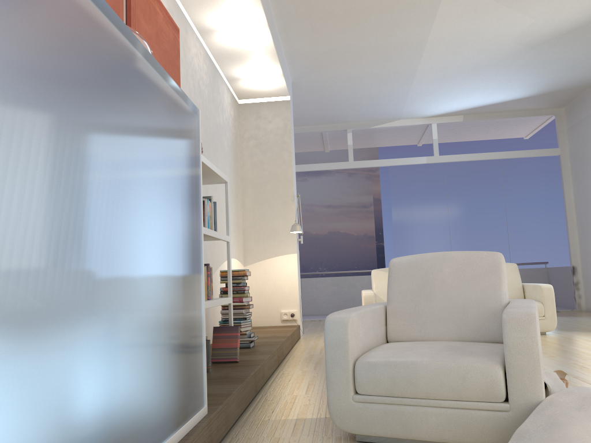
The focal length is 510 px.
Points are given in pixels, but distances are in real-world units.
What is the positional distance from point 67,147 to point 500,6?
18.2 ft

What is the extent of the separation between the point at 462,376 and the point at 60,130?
1754mm

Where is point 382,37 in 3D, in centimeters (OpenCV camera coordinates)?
(104, -220, 614)

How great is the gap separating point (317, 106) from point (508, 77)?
9.63 feet

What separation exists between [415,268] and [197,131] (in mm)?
1417

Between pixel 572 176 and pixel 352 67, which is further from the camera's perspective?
pixel 572 176

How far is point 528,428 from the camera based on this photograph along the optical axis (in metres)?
1.86

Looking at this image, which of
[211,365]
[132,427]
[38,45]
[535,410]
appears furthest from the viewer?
[211,365]

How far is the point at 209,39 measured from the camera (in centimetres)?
526

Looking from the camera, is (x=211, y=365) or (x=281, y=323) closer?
(x=211, y=365)

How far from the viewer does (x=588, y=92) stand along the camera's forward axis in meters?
8.21

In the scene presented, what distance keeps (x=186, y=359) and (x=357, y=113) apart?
24.5 ft

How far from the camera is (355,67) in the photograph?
6978mm

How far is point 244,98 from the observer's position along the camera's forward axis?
701 cm

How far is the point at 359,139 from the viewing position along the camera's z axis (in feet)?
33.8

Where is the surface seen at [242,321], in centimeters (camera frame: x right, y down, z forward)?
(-47, 88, 452)

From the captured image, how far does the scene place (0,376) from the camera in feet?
3.10

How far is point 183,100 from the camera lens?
2.17 m

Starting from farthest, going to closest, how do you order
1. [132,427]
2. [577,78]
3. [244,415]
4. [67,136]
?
[577,78]
[244,415]
[132,427]
[67,136]

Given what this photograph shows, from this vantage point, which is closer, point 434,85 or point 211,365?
point 211,365

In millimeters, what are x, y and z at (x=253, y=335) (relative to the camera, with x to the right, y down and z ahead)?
(-382, 1039, 4667)

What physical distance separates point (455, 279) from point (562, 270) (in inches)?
283

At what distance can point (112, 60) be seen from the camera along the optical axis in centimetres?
150
